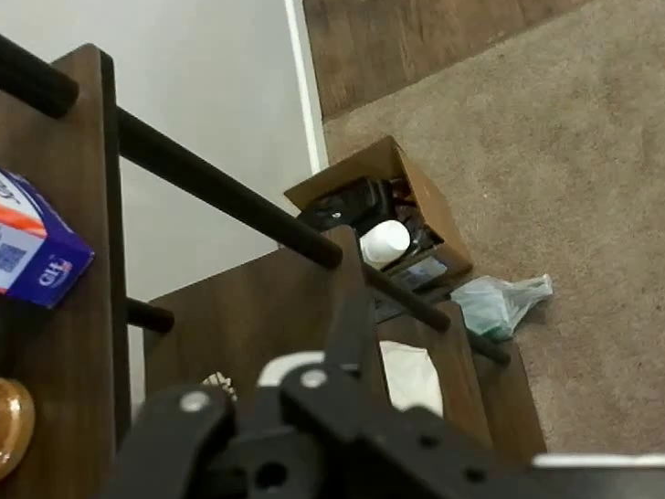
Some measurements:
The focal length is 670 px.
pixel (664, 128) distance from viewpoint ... 1.9 m
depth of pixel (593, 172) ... 2.0 m
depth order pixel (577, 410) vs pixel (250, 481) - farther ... pixel (577, 410)
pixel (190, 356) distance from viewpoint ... 1.2 m
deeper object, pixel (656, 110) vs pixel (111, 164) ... pixel (656, 110)
